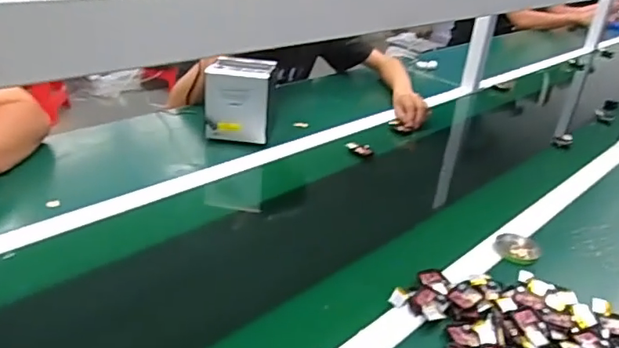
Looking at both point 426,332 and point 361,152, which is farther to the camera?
point 361,152

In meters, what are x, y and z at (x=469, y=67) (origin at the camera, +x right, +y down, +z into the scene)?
(0.454, -0.303, 1.505)

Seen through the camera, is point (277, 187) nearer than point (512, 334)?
No

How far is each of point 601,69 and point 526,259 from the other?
2.05 m

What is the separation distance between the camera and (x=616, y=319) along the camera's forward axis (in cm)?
68.9

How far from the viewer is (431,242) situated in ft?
2.66

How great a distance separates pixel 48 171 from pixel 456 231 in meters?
0.74

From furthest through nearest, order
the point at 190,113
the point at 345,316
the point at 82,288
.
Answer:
the point at 190,113, the point at 345,316, the point at 82,288

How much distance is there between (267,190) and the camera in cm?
111.4

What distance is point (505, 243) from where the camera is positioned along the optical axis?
2.713ft

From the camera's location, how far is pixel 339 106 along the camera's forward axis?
148.6 cm

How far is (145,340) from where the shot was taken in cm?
59.7

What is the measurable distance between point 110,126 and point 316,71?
660 millimetres

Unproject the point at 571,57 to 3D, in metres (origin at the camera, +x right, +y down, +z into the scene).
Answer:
(1.024, -0.454, 2.072)

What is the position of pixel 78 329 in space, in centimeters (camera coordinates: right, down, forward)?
(-24.9, 16.8, 57.2)

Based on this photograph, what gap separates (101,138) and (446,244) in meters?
0.71

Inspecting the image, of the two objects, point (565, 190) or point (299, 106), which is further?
point (299, 106)

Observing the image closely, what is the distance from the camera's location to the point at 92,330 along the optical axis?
22.71 inches

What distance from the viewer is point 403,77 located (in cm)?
143.6

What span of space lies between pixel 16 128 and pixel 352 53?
0.94m

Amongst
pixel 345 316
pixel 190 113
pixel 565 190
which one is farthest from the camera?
pixel 190 113

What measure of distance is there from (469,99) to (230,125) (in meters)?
0.85

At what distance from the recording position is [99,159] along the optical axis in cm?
106.3
